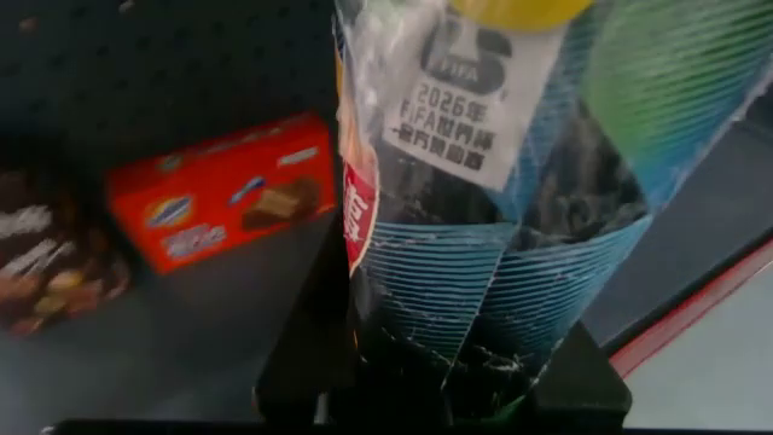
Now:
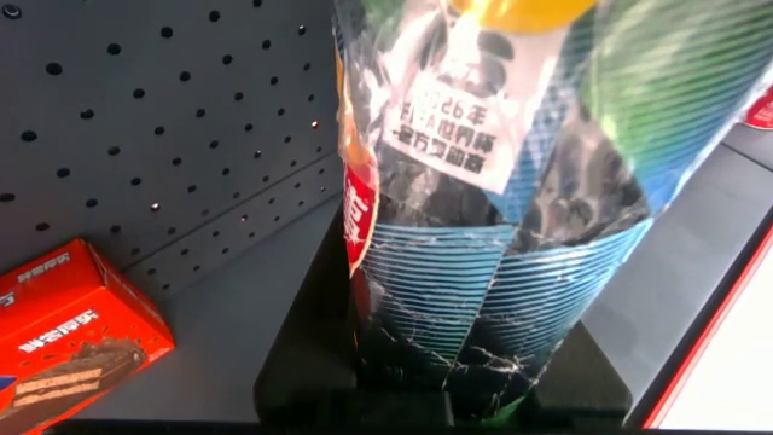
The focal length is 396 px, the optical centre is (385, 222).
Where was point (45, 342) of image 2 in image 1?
[289, 161]
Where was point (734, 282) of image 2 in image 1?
[765, 246]
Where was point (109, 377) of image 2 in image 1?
[298, 211]
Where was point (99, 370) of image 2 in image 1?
[298, 201]
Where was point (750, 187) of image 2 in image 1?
out of view
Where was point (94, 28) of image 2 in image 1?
out of view
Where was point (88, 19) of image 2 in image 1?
out of view
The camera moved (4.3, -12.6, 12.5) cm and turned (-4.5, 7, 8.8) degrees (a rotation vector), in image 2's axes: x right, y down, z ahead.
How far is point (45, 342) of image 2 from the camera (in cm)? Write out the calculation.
In image 1: (289, 161)
Lens distortion: small
Corrected for the turn = (289, 161) rotated by (4.5, -7, -8.8) degrees = (223, 146)
Shift in y = 146 - 342 = -196 px
Pixels from centre = 146 - 222 = -76 px
Depth = (focal length * move down - pixels from centre * move ahead) / shift = (396 * (-12.6) - (-76) * 12.5) / (-196) = (-4989.6 - (-950)) / (-196) = -4039.6 / (-196) = 20.6 cm
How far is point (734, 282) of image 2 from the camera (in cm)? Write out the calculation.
In image 1: (765, 246)
Lens distortion: small
Corrected for the turn = (765, 246) rotated by (4.5, -7, -8.8) degrees = (680, 165)
Shift in y = 165 - 282 = -117 px
Pixels from centre = 165 - 222 = -57 px
Depth = (focal length * move down - pixels from centre * move ahead) / shift = (396 * (-12.6) - (-57) * 12.5) / (-117) = (-4989.6 - (-712.5)) / (-117) = -4277.1 / (-117) = 36.6 cm
